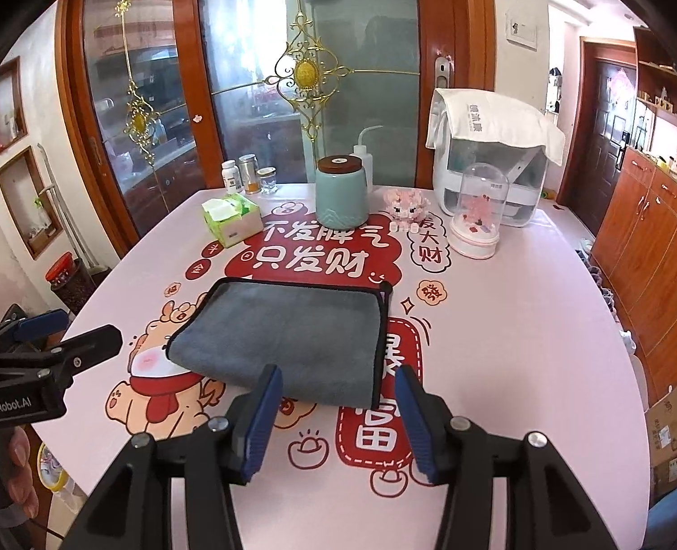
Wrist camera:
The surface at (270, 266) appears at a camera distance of 0.498 metres.
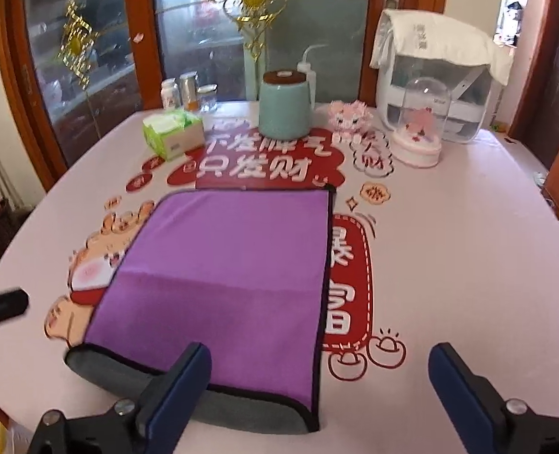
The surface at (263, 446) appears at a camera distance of 0.213 metres.
